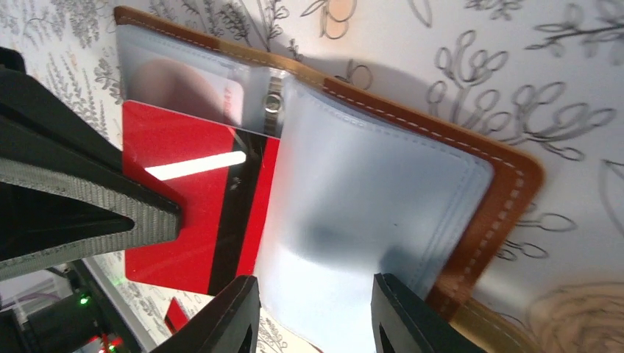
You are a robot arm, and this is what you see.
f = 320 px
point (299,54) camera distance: 9.8 centimetres.
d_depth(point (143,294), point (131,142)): 17.9 centimetres.
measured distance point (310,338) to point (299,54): 9.9 centimetres.
